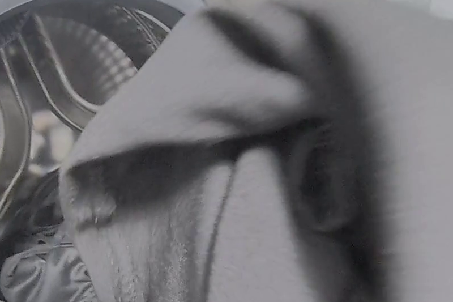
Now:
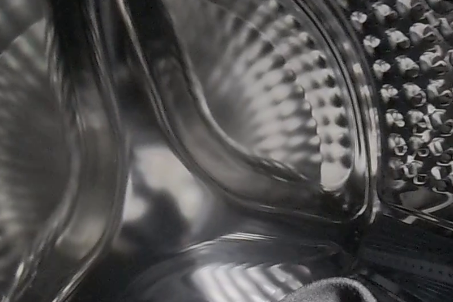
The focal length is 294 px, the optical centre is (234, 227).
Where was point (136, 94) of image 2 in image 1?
[29, 86]
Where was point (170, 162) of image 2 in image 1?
[52, 121]
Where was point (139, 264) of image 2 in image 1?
[42, 182]
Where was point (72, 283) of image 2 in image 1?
[5, 199]
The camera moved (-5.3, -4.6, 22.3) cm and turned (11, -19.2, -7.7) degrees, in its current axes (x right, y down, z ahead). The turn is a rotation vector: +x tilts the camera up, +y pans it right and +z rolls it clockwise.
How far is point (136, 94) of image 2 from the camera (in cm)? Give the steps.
In image 1: (29, 86)
Lens distortion: too large to triangulate
Depth ≈ 20.4 cm
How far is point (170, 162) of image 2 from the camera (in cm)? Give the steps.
In image 1: (52, 121)
Lens distortion: too large to triangulate
Depth ≈ 22.4 cm
